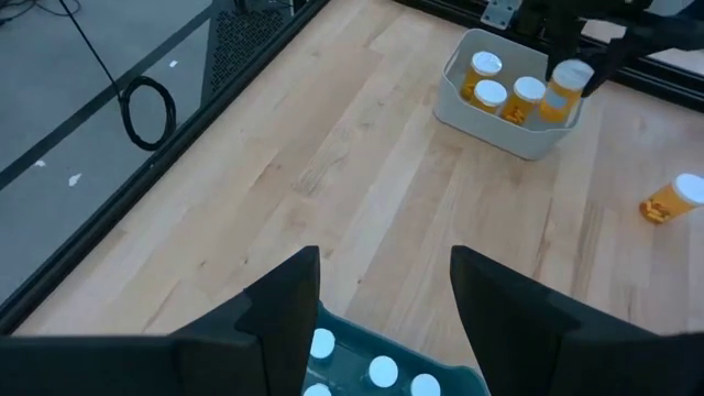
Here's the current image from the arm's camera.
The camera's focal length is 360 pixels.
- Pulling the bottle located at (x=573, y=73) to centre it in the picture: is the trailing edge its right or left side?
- right
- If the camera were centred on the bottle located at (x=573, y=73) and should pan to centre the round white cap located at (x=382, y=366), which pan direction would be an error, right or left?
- right
